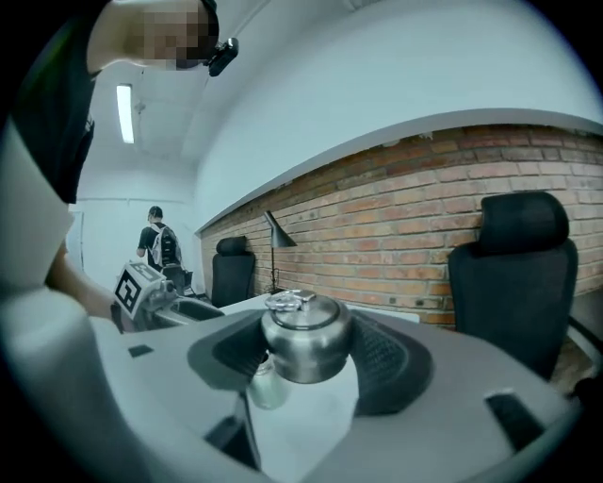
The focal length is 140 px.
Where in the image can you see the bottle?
[264, 385]

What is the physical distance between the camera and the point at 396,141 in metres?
0.48

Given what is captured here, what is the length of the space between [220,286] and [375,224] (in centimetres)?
132.2

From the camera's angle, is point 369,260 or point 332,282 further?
point 332,282

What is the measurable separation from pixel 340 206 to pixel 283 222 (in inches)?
16.29

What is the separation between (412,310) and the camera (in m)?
0.46

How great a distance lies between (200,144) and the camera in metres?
2.23

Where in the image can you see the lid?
(316, 312)

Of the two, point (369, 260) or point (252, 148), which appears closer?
point (369, 260)

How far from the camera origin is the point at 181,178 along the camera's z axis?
2465 millimetres

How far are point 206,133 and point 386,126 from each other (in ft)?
10.20

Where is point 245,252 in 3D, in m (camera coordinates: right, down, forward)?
(-0.537, 0.117, 1.198)

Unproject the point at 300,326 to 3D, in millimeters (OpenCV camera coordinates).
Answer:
(-3, 50, 73)

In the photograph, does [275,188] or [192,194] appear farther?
[192,194]

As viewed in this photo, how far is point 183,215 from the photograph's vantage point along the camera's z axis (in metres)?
2.54

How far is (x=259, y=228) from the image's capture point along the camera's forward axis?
111.3cm

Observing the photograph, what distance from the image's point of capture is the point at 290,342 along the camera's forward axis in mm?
70

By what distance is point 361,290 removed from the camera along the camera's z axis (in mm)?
599

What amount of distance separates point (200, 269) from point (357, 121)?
11.962ft
